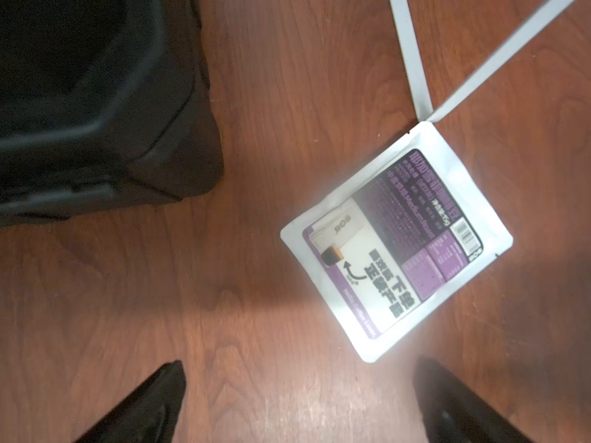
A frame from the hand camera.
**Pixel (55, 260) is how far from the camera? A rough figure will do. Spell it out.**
Sixteen centimetres

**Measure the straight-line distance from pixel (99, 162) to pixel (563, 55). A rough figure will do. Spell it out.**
Twenty-nine centimetres

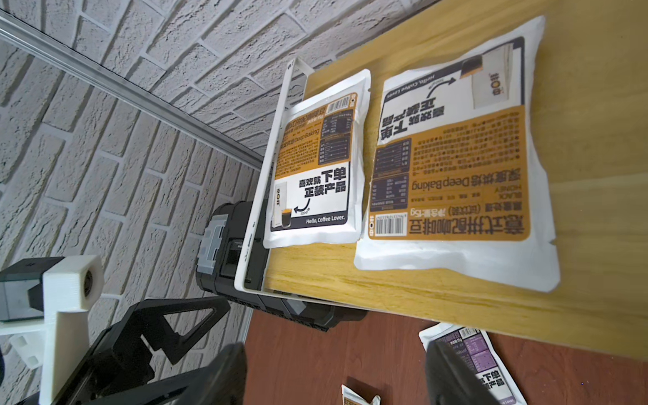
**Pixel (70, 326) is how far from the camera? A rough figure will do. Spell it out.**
Twenty-two centimetres

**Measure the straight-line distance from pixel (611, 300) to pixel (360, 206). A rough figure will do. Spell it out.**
Twelve centimetres

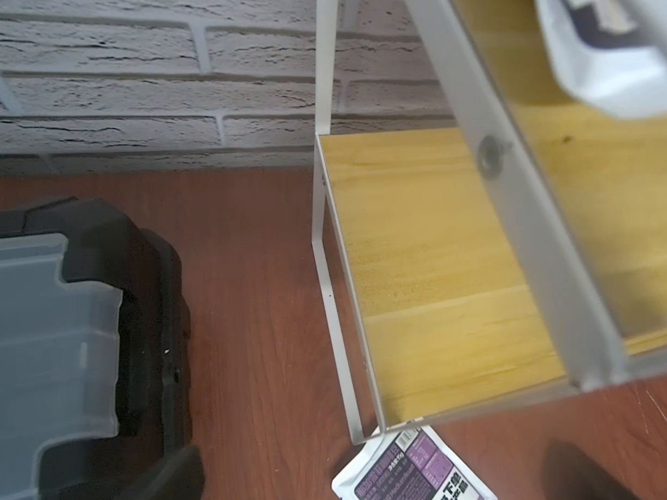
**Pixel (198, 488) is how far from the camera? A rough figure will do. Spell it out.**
Nine centimetres

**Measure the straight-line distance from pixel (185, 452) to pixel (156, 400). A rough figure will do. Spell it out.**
Seventeen centimetres

